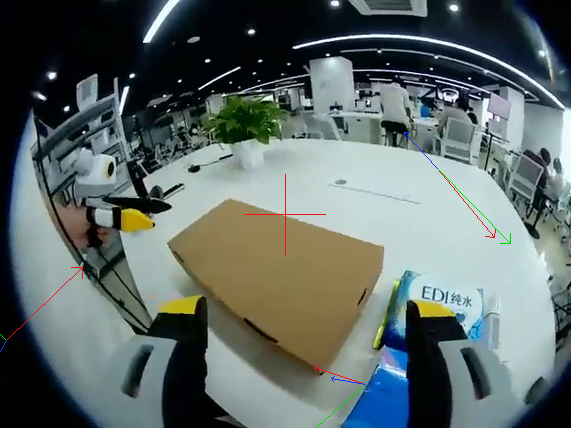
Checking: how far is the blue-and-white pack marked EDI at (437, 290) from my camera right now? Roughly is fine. 17 cm
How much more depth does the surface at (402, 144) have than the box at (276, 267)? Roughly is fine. 218 cm
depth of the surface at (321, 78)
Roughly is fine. 440 cm
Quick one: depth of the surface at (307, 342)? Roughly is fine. 13 cm
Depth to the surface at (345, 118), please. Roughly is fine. 289 cm
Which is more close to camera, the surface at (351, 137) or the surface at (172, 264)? the surface at (172, 264)
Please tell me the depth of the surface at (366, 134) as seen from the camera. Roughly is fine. 281 cm
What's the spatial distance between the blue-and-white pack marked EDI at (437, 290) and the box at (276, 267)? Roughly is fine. 20 cm
